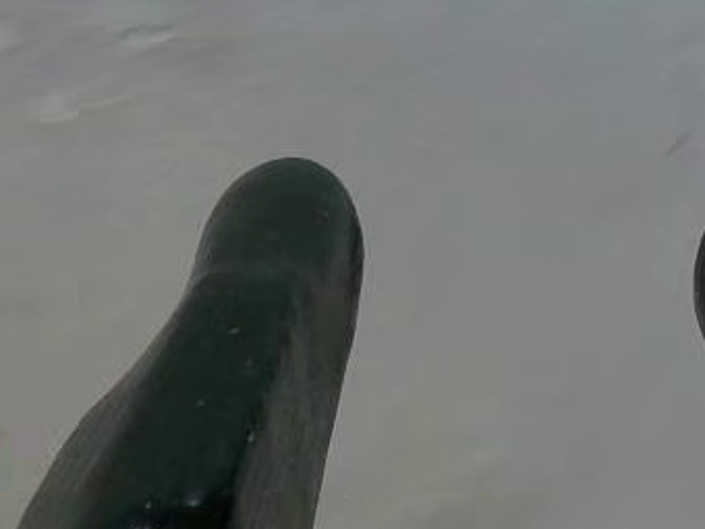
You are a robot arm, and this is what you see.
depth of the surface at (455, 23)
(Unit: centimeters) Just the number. 24.1
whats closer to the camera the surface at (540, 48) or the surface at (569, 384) surface at (540, 48)
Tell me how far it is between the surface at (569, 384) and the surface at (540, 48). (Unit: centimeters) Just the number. 14.1
